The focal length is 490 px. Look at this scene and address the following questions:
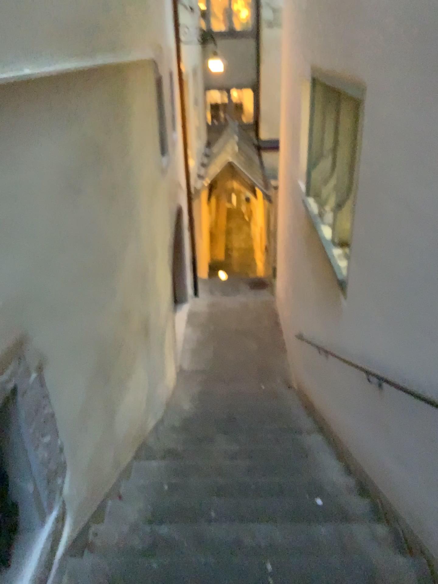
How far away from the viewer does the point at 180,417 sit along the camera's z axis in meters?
4.91

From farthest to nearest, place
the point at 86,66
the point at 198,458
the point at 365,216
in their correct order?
the point at 198,458 > the point at 365,216 > the point at 86,66

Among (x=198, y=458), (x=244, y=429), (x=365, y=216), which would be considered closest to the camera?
(x=365, y=216)

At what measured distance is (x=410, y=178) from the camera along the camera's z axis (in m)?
2.21

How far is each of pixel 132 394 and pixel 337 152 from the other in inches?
107

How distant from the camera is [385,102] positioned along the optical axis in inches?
99.6

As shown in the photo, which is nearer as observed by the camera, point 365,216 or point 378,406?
point 378,406

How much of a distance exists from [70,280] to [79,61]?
1141mm

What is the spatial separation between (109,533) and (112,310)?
1.27 metres

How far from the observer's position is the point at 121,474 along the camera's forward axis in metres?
3.40

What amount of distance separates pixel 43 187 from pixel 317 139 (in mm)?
3135

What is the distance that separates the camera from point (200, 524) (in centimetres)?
260

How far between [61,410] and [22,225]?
0.88 meters

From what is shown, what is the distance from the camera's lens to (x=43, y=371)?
2000 mm

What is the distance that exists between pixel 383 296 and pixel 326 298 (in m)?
1.56

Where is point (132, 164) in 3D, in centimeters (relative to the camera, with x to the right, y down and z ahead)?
(-69, -98, 393)

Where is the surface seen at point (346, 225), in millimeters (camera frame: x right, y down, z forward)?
(1081, -502, 4102)

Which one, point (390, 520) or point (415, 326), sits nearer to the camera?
point (415, 326)

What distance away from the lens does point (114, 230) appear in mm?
3139

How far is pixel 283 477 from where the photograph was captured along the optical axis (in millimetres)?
3346

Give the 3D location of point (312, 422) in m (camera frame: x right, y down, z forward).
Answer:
(0.91, 1.31, 4.69)

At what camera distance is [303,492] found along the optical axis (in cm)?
307

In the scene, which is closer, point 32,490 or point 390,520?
point 32,490
